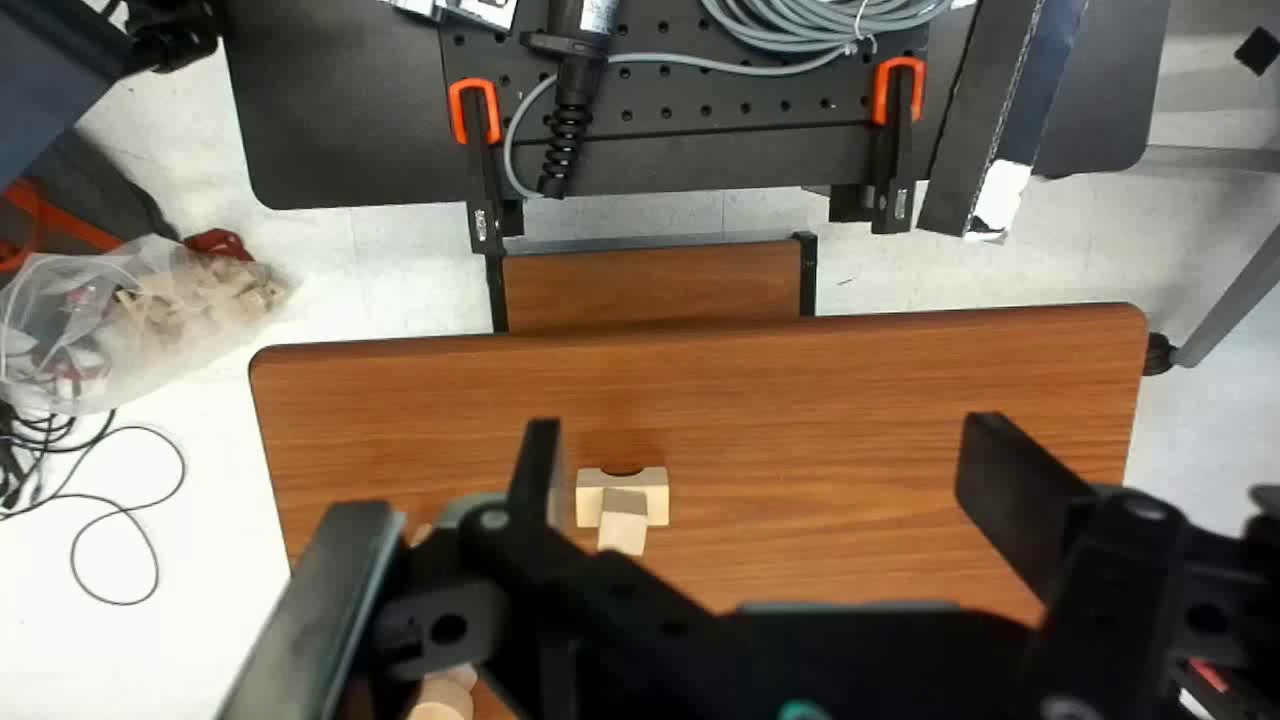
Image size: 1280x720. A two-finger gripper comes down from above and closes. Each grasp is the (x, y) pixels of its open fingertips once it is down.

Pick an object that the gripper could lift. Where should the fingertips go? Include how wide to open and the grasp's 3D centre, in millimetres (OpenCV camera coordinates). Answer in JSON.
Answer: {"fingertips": [[563, 519], [683, 482]], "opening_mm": 85, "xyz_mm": [-11, 93, 491]}

